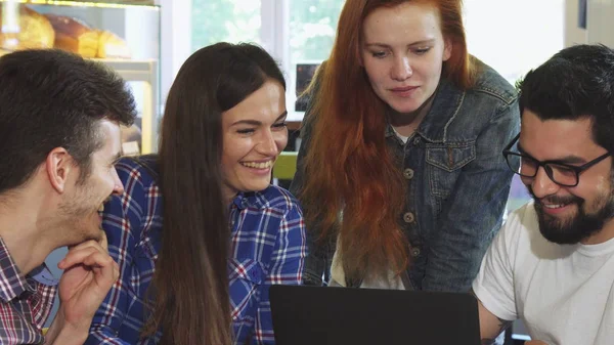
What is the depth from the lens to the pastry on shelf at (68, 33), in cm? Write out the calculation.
Edges: (44, 15), (100, 33)
True size across the line of sight ≈ 13.3 cm
Size in the image = √((100 − 44)² + (33 − 15)²) = 59 px
Focal length ≈ 1370 px
Distance from the camera = focal length × true size / size in the image = 1370 × 13.3 / 59 = 308.8 cm
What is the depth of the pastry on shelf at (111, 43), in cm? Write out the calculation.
Edges: (97, 53), (130, 53)
True size across the line of sight ≈ 7.7 cm
Size in the image = 130 − 97 = 33 px
Distance from the camera = focal length × true size / size in the image = 1370 × 7.7 / 33 = 319.7 cm
